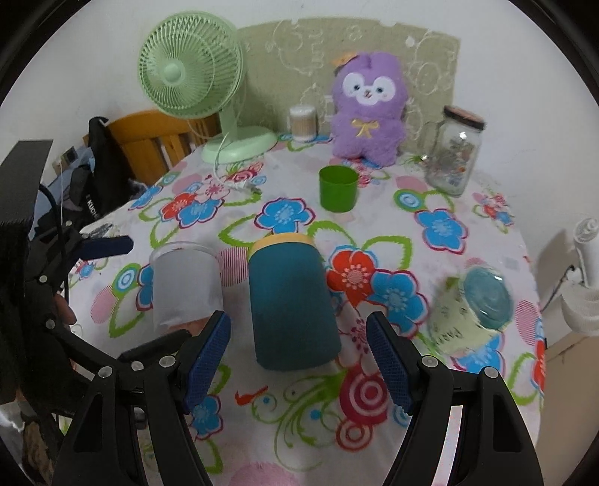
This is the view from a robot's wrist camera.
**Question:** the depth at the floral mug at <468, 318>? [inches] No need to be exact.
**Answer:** 5 inches, roughly.

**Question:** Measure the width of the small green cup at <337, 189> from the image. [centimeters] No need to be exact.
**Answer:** Looks like 5 centimeters.

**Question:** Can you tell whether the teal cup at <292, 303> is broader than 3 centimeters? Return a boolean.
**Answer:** true

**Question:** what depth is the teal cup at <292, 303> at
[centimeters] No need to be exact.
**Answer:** 16 centimeters.

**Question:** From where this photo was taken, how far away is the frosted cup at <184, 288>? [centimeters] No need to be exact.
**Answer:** About 17 centimeters from the camera.

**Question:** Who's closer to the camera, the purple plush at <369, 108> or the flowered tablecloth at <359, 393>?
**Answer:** The flowered tablecloth is the nearer one.

